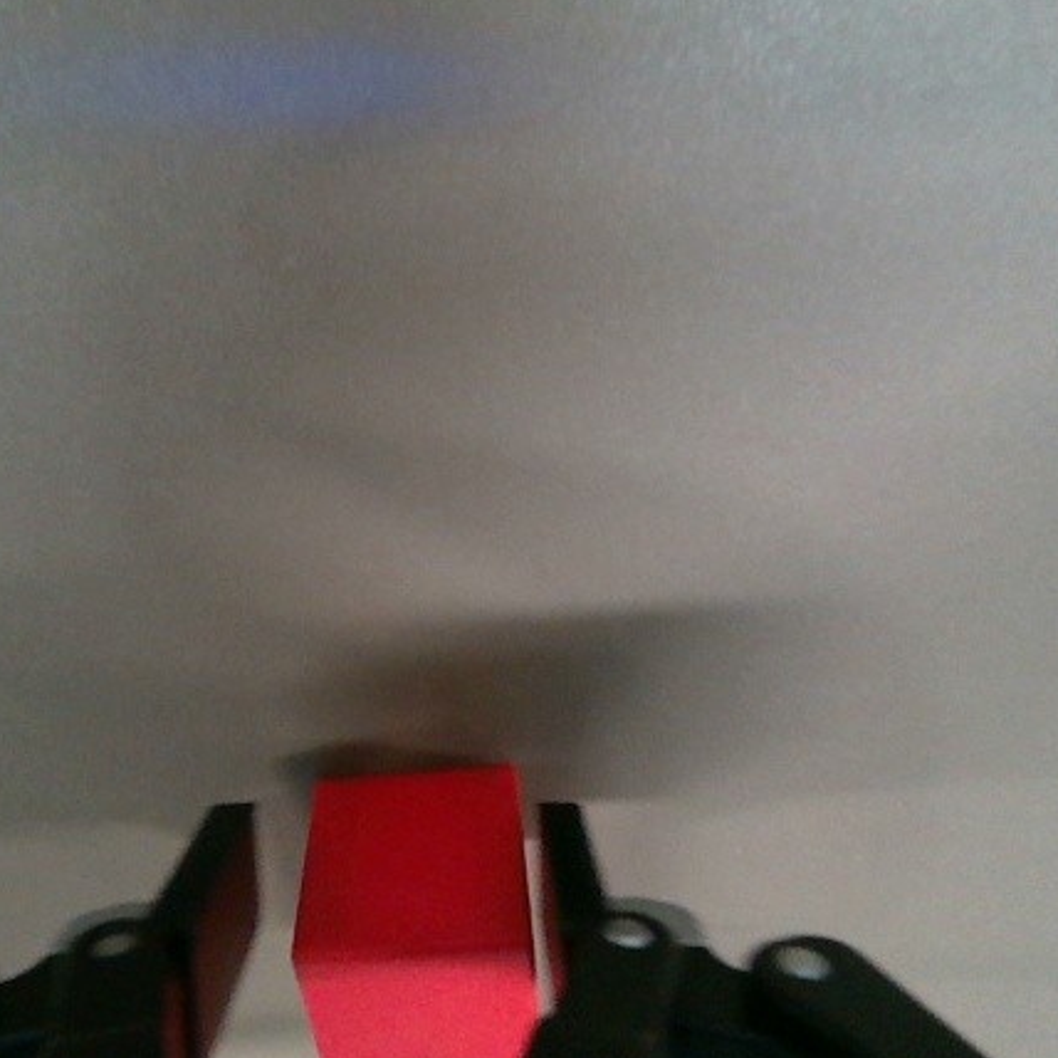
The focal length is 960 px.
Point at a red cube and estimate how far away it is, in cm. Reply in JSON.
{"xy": [411, 943], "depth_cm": 13.4}
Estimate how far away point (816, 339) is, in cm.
12.5
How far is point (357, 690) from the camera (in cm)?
15.3
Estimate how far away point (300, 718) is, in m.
0.155
